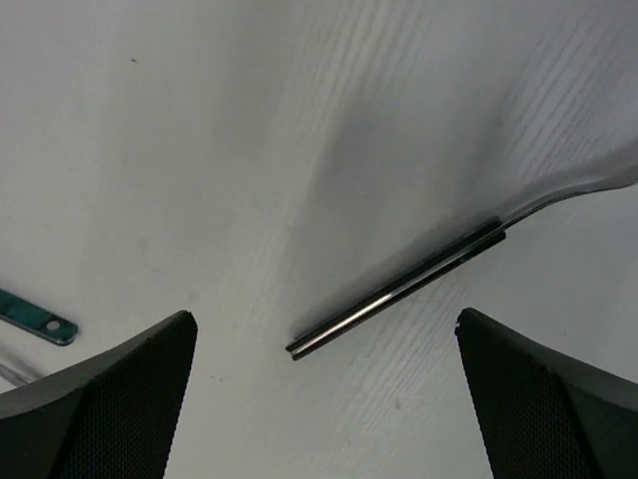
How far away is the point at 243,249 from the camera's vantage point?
21.2 cm

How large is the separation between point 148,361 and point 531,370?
0.285ft

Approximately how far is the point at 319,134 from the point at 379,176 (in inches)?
1.14

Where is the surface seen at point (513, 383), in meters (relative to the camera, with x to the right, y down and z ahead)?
(0.044, 0.033, 0.103)

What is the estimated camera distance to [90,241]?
23.2 cm

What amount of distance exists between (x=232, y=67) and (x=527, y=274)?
0.144m

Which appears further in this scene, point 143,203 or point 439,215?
point 143,203

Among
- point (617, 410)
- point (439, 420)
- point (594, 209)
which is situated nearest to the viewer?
point (617, 410)

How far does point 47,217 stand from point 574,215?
240mm

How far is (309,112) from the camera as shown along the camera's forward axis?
0.182 metres

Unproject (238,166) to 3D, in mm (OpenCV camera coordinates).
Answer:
(-34, -31, 198)

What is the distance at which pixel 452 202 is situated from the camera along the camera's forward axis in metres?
0.181

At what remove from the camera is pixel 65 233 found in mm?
234

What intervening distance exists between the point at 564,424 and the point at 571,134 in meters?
0.118

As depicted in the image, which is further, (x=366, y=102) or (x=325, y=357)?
(x=325, y=357)

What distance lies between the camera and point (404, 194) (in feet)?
0.607

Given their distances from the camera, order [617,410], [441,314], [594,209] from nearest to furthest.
[617,410] < [594,209] < [441,314]

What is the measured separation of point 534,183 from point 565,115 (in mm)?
26

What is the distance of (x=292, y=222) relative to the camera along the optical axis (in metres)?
0.201

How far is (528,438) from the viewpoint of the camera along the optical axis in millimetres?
95

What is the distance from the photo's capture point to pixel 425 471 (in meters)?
0.237

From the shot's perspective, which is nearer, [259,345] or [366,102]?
[366,102]

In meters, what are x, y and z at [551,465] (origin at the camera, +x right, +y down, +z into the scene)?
(0.044, 0.043, 0.085)
